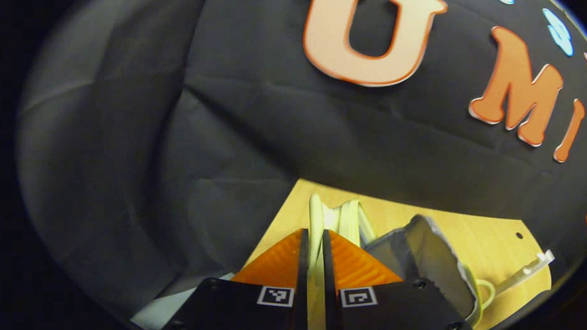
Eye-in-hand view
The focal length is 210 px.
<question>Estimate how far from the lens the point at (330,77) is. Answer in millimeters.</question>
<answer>473</answer>
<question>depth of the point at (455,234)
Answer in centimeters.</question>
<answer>48.9</answer>
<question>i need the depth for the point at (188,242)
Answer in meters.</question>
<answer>0.698</answer>
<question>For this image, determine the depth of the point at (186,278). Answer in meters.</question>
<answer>0.691</answer>
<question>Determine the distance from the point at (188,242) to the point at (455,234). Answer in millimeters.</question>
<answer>998</answer>
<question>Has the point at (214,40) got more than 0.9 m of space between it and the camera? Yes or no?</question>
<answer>no</answer>
